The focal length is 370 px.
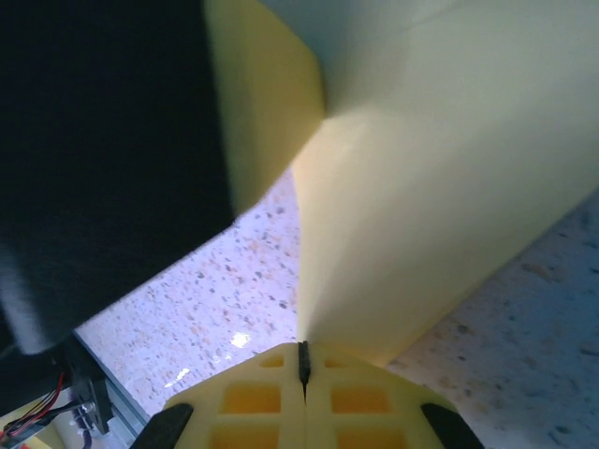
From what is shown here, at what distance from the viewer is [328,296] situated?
9.8cm

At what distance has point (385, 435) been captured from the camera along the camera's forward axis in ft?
0.190

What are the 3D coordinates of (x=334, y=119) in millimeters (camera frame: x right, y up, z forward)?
(8, 25, 83)

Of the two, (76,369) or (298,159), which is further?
(76,369)

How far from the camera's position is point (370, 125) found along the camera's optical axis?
7.8 centimetres

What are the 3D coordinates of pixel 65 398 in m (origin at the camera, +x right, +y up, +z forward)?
(-0.236, -0.171, 0.363)

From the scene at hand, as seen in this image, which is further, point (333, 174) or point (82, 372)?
point (82, 372)

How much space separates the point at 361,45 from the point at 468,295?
5.5 centimetres

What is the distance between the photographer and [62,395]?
14.10 inches

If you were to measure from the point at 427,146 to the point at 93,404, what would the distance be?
0.365 meters

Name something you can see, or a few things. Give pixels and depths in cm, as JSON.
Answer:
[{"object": "paper", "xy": [441, 186], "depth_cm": 7.1}]

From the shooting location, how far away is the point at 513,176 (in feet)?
0.204

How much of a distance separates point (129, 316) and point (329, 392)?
184 millimetres

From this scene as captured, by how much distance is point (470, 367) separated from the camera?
0.253 feet

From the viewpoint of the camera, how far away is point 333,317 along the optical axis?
99mm

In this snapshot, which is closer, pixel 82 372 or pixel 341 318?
pixel 341 318

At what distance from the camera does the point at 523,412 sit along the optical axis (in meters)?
0.072

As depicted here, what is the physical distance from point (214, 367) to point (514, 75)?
0.487 feet
